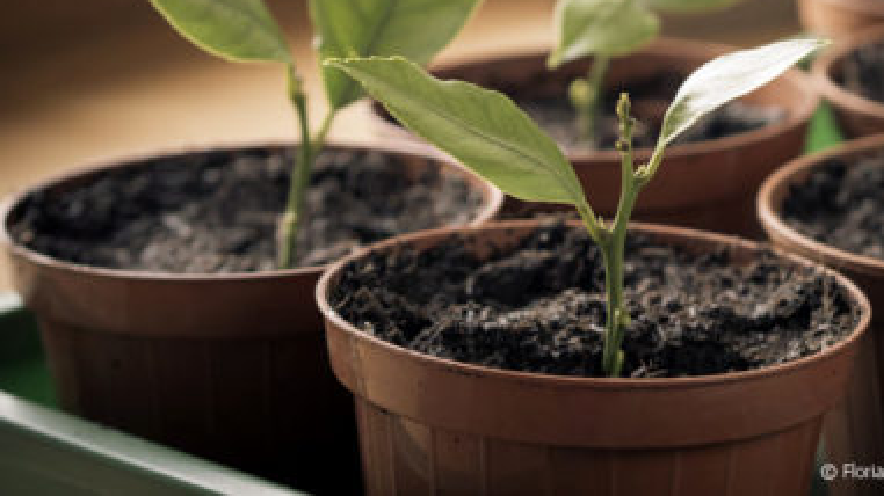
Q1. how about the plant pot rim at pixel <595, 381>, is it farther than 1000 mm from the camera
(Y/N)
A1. N

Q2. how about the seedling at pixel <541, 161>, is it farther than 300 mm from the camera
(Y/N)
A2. Y

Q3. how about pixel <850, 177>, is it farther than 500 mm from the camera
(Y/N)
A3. Y

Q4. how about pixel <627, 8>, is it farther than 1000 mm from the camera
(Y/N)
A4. N

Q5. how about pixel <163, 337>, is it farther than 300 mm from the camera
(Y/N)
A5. Y

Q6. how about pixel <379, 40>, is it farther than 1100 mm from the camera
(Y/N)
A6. N

